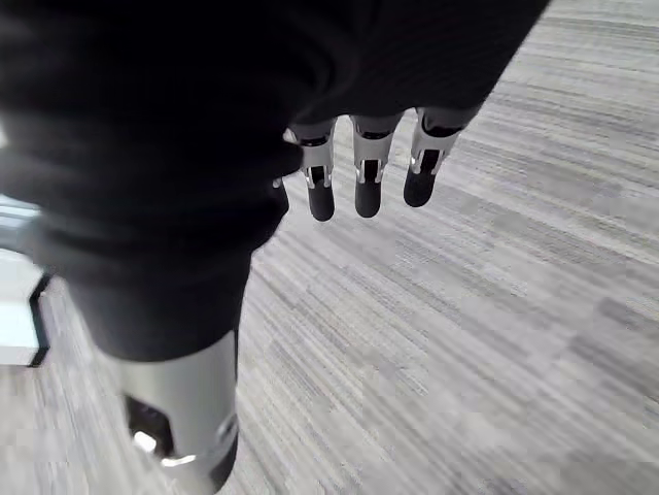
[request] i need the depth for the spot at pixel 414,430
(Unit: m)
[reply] 0.554
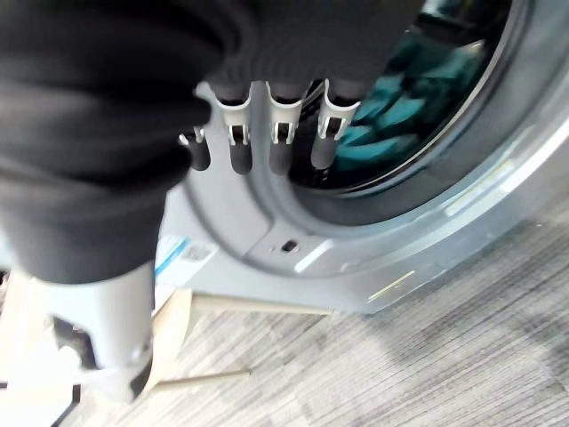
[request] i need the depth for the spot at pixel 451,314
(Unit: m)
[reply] 0.518
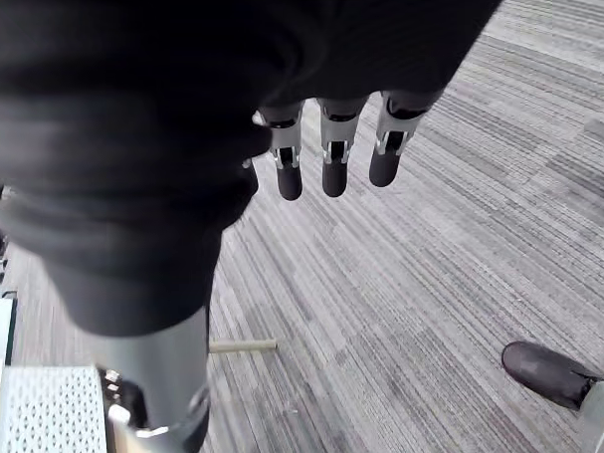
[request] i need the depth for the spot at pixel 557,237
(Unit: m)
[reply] 0.565
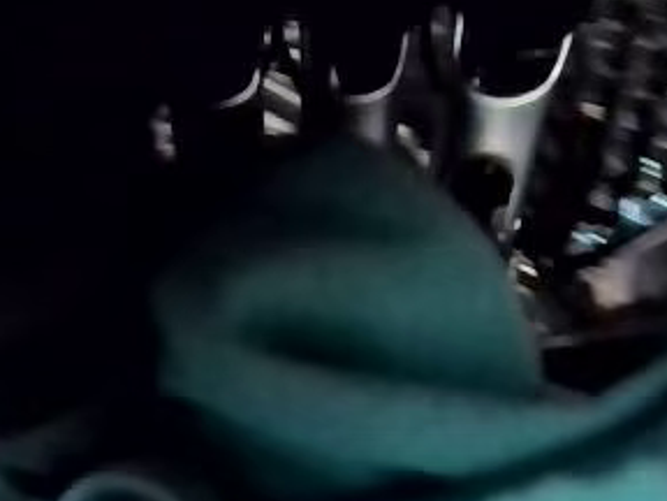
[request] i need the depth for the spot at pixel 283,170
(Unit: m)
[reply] 0.096
